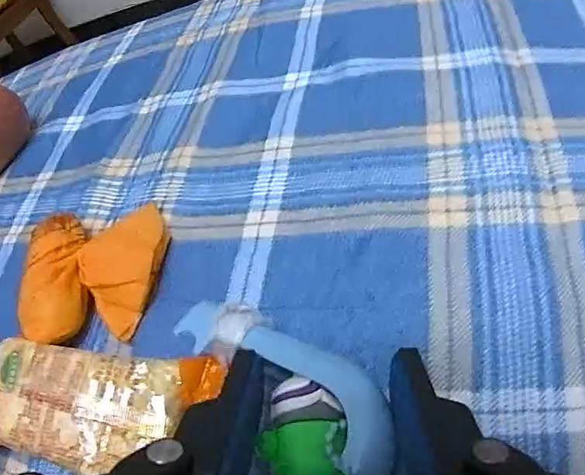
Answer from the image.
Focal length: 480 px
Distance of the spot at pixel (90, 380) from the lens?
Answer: It's 13.5 cm away.
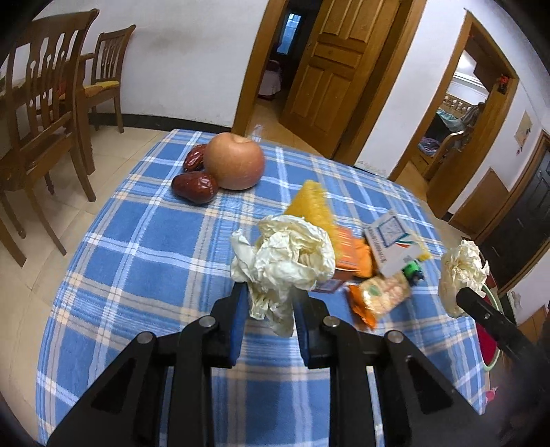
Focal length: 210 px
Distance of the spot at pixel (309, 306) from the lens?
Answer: It's 8.9 cm away.
